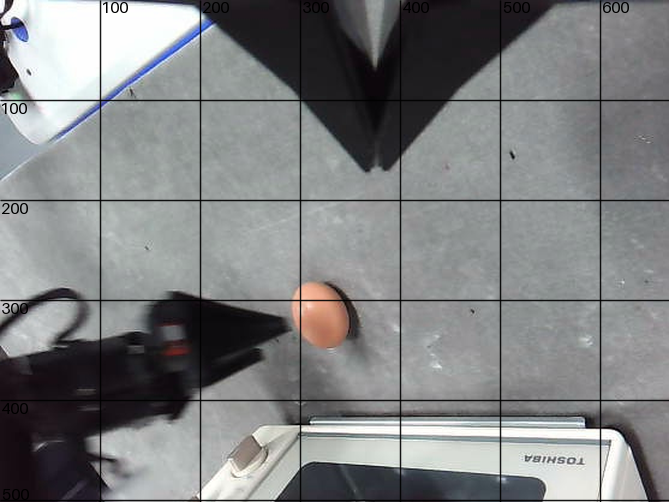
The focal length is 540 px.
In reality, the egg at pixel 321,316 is 0.05 m wide.
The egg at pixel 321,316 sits 0.45 m from the camera.
